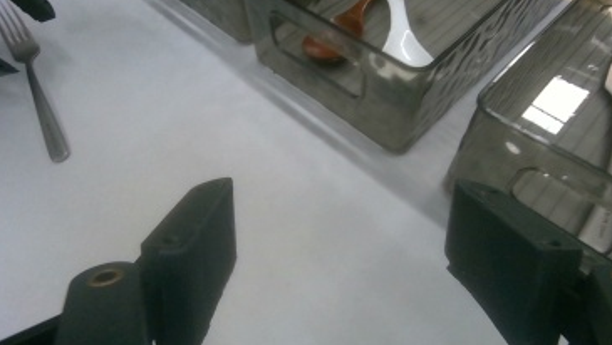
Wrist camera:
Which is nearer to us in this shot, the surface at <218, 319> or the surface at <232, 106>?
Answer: The surface at <218, 319>.
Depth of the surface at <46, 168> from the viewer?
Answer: 26cm.
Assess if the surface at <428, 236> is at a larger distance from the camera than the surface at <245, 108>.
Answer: No.
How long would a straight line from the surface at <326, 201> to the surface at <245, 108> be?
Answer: 10cm.
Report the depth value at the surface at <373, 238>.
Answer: 22cm.
